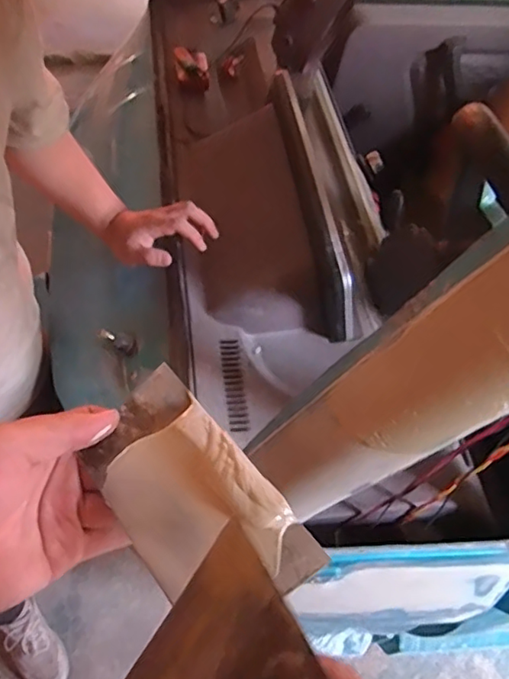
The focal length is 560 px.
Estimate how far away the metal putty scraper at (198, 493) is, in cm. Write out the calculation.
Endpoints: (136, 387), (291, 592)
True size ≈ 13.6 cm
Size in the image = √((291 - 136)² + (592 - 387)²) = 257 px
Depth = focal length × true size / size in the image = 560 × 13.6 / 257 = 29.6 cm
